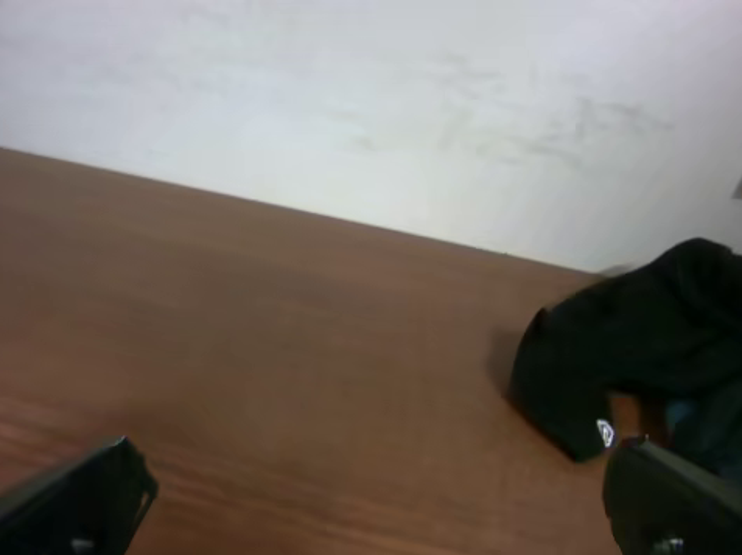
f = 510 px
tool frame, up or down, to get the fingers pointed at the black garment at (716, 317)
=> down
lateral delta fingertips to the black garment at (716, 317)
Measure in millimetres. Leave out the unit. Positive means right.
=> +273
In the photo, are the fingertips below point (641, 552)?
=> no
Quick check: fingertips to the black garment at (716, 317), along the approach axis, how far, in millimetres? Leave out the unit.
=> 281
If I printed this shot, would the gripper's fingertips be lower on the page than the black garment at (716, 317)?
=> yes
